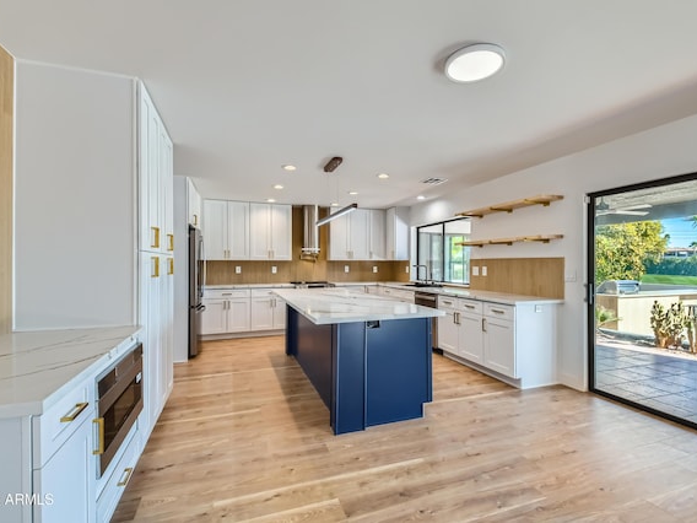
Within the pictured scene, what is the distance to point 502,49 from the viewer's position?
181cm

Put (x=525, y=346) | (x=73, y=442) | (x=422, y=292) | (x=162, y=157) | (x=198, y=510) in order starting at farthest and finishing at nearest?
(x=422, y=292) → (x=525, y=346) → (x=162, y=157) → (x=198, y=510) → (x=73, y=442)

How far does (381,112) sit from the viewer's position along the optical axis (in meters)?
2.62

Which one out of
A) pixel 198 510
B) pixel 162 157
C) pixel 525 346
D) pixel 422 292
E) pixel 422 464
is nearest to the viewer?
pixel 198 510

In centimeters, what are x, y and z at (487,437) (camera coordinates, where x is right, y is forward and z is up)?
(103, 252, -130)

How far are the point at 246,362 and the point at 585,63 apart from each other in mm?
4458

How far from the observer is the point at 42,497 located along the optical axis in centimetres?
107

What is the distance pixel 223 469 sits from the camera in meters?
2.17

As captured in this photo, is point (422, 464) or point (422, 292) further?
point (422, 292)

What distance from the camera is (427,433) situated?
2591 mm

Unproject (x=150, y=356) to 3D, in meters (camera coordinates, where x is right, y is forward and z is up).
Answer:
(-1.42, 2.52, -0.68)

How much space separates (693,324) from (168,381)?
177 inches

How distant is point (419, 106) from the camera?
2.51 m

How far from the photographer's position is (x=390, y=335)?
2.80 m

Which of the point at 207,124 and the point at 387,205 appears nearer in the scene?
the point at 207,124

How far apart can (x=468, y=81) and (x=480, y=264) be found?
3244mm

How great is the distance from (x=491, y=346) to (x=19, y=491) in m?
3.72

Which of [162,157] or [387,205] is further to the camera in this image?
[387,205]

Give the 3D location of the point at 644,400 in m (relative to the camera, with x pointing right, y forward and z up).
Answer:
(2.63, 2.98, -1.24)

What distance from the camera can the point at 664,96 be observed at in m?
2.29

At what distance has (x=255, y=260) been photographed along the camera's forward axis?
21.9ft

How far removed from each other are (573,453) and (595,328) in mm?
1571

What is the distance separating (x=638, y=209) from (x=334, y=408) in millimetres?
3189
